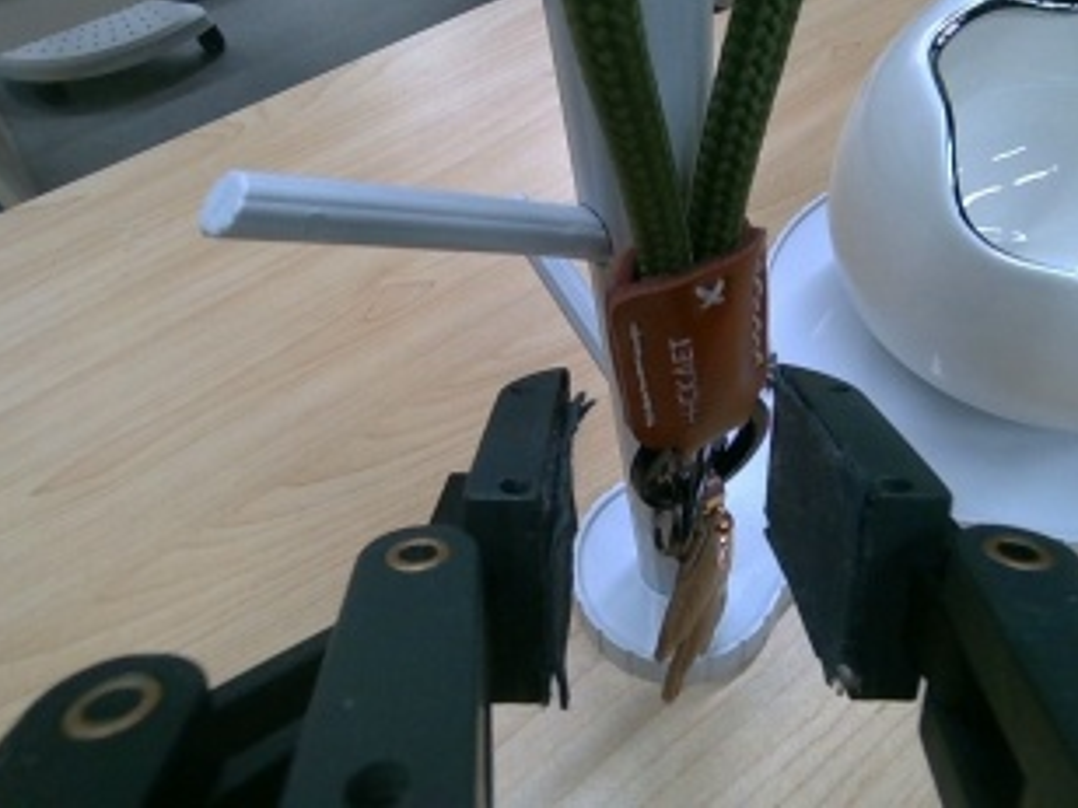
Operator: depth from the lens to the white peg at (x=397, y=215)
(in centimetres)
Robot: about 8.3 centimetres
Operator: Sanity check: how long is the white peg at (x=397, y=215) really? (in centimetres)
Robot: about 4.1 centimetres
